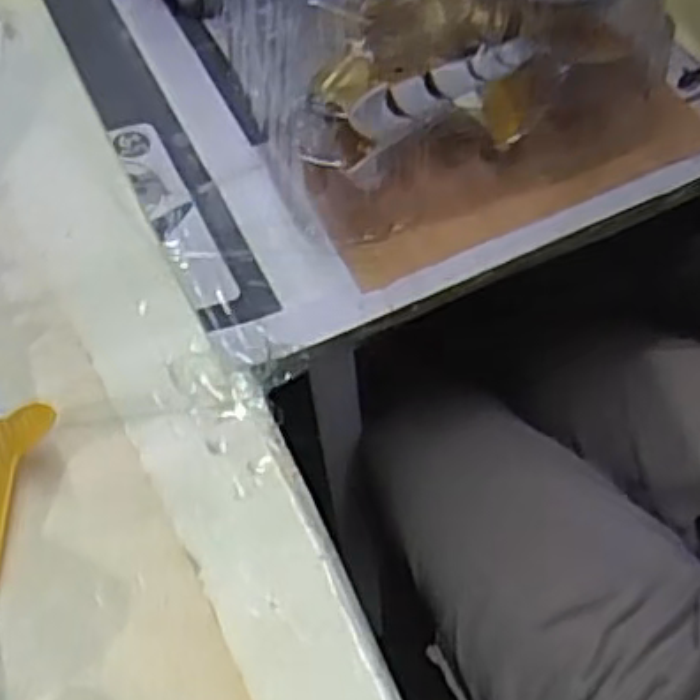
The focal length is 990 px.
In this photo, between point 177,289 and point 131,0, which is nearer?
point 177,289

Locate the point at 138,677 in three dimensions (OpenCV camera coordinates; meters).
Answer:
(-0.084, 0.130, 0.387)

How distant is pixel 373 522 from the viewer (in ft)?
2.341

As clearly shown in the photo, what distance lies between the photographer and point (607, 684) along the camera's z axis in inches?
21.15

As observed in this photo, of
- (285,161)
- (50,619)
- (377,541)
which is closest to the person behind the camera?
(50,619)

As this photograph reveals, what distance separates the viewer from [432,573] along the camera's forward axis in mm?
620

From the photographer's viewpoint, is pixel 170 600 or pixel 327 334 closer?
pixel 170 600

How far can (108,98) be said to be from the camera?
55.5 cm

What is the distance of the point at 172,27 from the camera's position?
599 millimetres

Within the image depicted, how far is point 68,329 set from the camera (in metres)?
0.474

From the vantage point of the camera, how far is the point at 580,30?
482mm

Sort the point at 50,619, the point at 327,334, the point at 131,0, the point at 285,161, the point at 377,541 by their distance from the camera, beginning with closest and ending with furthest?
the point at 50,619 < the point at 327,334 < the point at 285,161 < the point at 131,0 < the point at 377,541

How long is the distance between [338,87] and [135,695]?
0.942 ft

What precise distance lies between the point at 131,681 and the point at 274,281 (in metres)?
0.200

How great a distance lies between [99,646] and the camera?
0.394 m

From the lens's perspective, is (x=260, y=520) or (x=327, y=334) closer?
(x=260, y=520)

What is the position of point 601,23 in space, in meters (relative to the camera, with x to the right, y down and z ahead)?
(0.120, -0.155, 0.481)

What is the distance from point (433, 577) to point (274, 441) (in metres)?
0.226

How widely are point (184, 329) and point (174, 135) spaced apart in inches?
5.20

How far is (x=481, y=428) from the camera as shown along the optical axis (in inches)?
25.58

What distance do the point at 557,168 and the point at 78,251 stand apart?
0.828ft

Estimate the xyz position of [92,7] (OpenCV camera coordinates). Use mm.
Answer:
(-155, -206, 602)
